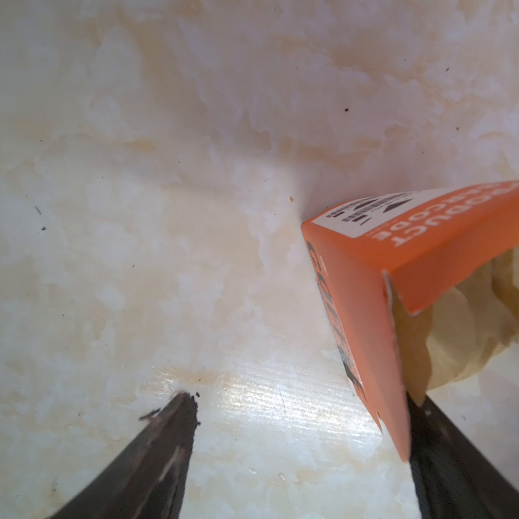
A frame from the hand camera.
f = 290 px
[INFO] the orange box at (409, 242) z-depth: 7.0cm
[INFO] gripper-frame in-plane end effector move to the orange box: Right by 2.8cm, up by 5.7cm
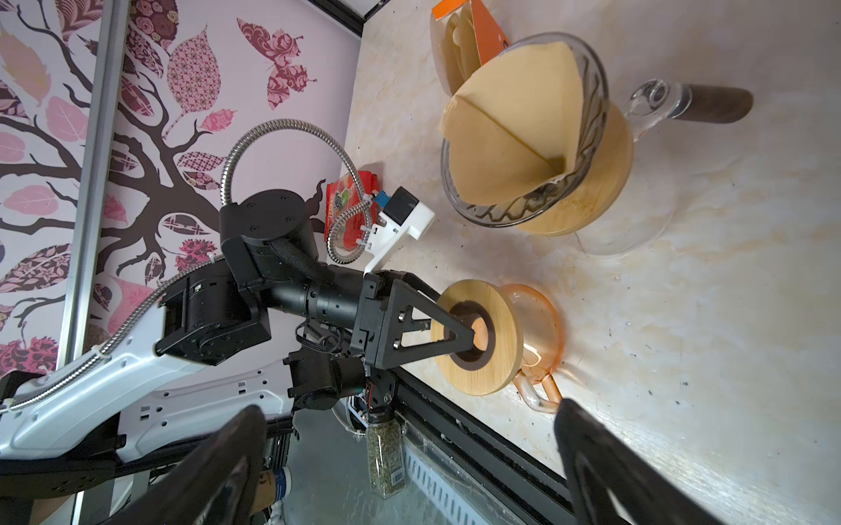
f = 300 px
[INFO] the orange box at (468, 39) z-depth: 33.9cm
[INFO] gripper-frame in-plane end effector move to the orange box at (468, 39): Right by 7.4cm, up by 13.7cm
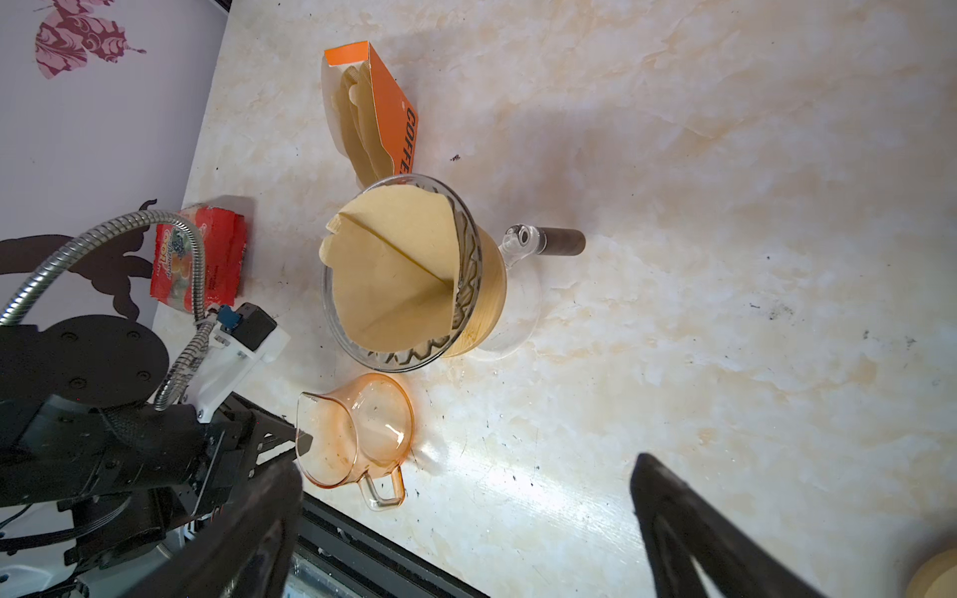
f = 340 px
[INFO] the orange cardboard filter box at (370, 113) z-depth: 34.3cm
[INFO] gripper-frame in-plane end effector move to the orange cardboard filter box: Left by 9.2cm, up by 7.9cm
